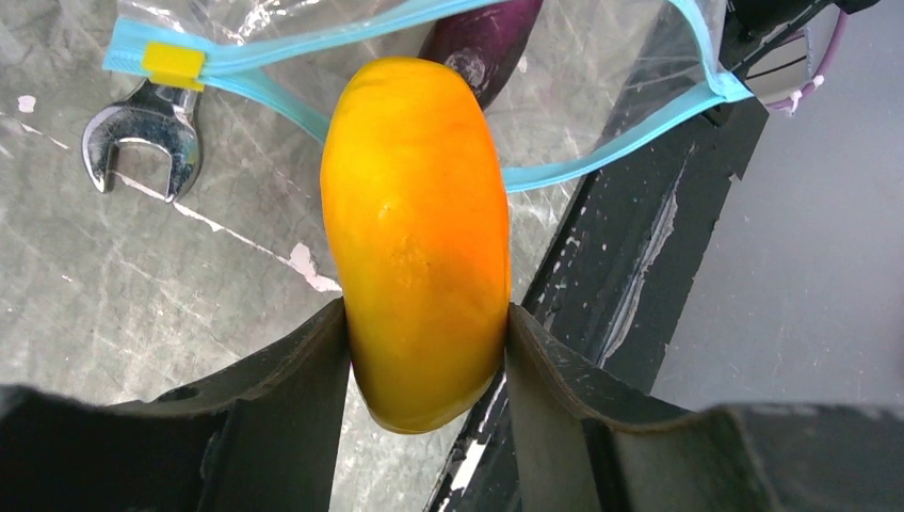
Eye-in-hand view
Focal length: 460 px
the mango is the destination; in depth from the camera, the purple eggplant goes closer
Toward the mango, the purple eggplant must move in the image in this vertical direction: down.
